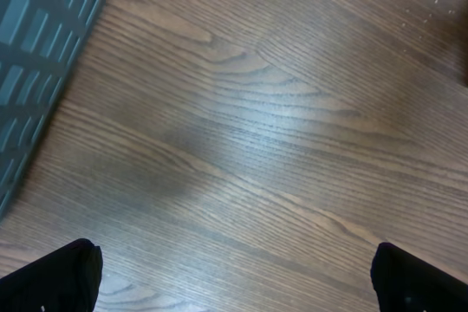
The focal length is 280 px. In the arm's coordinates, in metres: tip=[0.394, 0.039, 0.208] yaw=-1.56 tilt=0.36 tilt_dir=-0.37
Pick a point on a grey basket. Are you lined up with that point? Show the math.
Grey basket: pixel (21, 37)
Where the gripper would land: (203, 164)
Offset right in the image ≈ -0.107 m
Offset up in the image ≈ 0.092 m
Image right, in the arm's axes = (cos(yaw), sin(yaw)) = (cos(-1.56), sin(-1.56)) = (0.011, -1.000)
Image up, in the arm's axes = (-sin(yaw), cos(yaw)) = (1.000, 0.011)
Move = offset right × image right + offset up × image up = -0.107 × (0.011, -1.000) + 0.092 × (1.000, 0.011) = (0.091, 0.108) m
New position = tip + move = (0.394, 0.039) + (0.091, 0.108) = (0.485, 0.147) m
Length of the move = √(0.091² + 0.108²) = 0.141 m
Lined up (within 0.02 m)? 0.141 ≥ 0.02, so no
